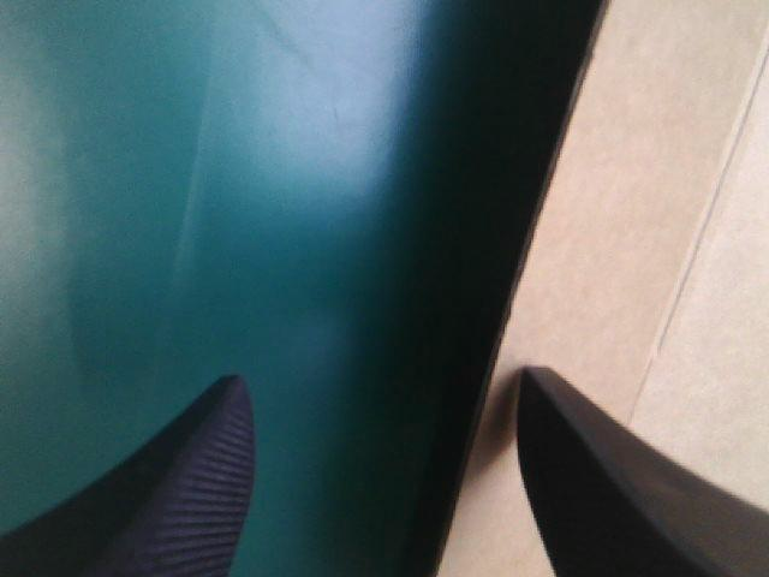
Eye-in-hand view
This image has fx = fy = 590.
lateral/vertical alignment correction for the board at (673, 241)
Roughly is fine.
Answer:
Move 3 inches to the right and 1 inch up to align with the board at (673, 241).
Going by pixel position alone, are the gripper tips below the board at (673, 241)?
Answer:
Yes.
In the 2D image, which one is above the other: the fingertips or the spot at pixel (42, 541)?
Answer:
In the 2D image, the fingertips are above the spot at pixel (42, 541).
